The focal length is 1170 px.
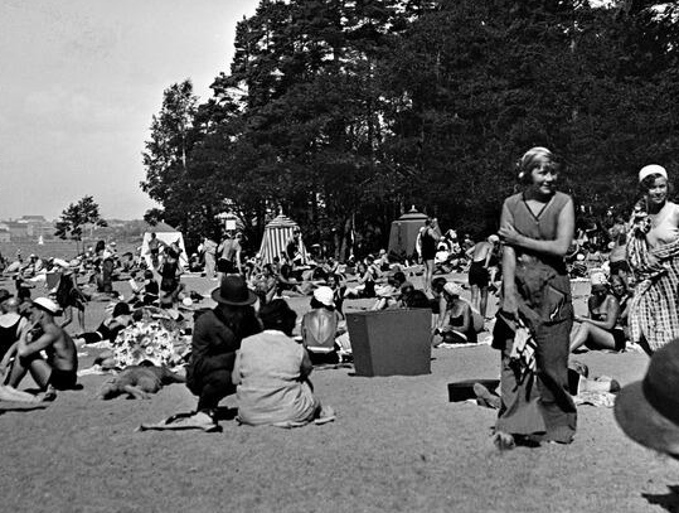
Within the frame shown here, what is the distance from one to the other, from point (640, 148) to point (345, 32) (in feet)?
57.5

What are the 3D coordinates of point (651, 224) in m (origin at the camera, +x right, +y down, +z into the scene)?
(2.38, -0.25, 9.20)

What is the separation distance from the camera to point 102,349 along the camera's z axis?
14.7 m

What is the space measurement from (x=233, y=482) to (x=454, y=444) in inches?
67.2

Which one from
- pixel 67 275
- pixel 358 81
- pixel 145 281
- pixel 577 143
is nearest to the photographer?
pixel 67 275

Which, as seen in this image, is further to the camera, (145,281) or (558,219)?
(145,281)

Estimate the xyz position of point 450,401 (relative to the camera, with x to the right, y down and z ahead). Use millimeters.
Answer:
(911, 1199, 9983)

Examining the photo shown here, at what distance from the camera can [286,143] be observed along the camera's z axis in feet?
151

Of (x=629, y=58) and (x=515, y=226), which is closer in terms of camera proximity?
(x=515, y=226)

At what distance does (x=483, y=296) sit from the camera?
1874 centimetres

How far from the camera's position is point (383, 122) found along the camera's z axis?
4314cm

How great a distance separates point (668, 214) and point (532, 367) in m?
2.24

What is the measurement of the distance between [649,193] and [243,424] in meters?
3.86

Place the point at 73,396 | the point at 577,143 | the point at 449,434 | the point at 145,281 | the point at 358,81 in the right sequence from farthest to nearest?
1. the point at 358,81
2. the point at 577,143
3. the point at 145,281
4. the point at 73,396
5. the point at 449,434

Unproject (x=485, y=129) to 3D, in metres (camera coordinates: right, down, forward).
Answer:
(4.84, -4.26, 39.30)

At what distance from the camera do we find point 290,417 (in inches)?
352

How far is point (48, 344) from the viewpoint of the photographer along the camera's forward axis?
37.1ft

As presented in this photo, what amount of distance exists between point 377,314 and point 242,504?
6030mm

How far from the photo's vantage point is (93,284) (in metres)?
34.3

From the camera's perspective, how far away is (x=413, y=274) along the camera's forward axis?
2962 centimetres

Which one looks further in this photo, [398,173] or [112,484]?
[398,173]

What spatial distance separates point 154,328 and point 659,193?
5.89 m

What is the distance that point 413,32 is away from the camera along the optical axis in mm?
40845
